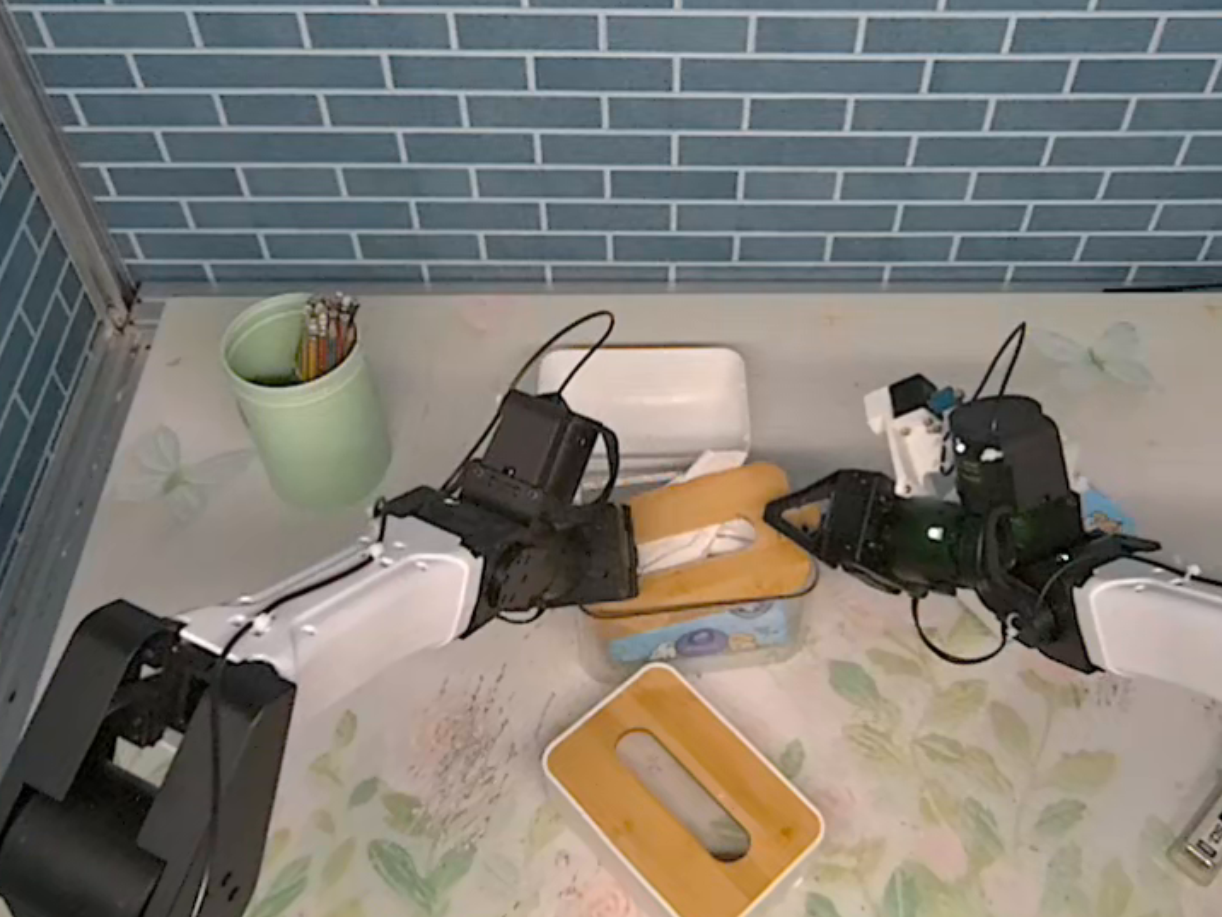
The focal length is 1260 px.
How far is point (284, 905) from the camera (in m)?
0.861
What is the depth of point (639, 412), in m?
1.150
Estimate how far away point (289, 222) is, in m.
1.211
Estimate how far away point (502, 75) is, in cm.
107.9
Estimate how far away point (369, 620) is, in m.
0.580
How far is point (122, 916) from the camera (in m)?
0.470
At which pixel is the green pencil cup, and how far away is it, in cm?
(323, 439), 101.9 cm
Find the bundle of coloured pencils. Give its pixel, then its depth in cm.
(328, 323), 95.8 cm
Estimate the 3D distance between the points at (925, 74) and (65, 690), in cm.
84.4
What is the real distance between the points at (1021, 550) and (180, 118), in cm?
81.4
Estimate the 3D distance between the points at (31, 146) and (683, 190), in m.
0.577
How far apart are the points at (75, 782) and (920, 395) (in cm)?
58.8
